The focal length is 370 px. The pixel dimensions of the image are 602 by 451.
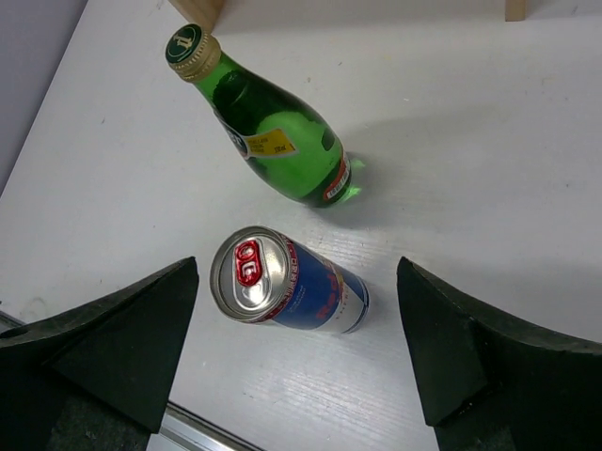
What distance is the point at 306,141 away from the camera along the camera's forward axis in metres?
0.26

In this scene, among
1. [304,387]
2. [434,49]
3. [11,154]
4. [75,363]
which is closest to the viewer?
[75,363]

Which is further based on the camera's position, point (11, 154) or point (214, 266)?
point (11, 154)

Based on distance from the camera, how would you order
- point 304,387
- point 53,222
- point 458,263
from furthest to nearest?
1. point 53,222
2. point 304,387
3. point 458,263

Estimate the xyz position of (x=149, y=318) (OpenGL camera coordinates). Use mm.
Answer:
(-46, -27, -106)

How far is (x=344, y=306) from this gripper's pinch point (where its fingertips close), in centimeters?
11.0

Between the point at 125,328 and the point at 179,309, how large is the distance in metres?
0.04

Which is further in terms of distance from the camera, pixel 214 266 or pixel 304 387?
pixel 304 387

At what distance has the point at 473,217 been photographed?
282 mm

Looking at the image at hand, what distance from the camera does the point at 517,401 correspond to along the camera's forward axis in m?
0.06

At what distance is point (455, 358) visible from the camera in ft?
0.29

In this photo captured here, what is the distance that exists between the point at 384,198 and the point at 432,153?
0.180ft

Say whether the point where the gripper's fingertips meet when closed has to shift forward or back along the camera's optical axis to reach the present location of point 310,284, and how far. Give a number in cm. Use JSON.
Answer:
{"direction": "forward", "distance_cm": 5.1}

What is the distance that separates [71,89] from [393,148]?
0.61m

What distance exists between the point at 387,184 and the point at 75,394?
0.925ft

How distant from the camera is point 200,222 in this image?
41.0cm

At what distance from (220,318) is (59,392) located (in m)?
0.30

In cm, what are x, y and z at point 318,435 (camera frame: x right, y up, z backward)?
(0.8, -16.5, -28.6)

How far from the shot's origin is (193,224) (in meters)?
0.41

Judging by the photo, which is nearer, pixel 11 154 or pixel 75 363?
pixel 75 363

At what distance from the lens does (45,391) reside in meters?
0.07

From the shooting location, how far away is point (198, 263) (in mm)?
394

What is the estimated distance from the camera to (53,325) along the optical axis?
0.268 feet

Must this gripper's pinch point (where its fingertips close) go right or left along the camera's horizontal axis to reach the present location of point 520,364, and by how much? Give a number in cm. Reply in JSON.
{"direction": "right", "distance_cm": 4.0}

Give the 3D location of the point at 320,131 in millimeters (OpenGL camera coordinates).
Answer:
(9, 68, -272)

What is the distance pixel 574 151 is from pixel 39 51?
84.5 cm

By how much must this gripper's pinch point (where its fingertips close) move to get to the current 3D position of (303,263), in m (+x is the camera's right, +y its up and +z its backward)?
(0.002, -0.003, -0.048)
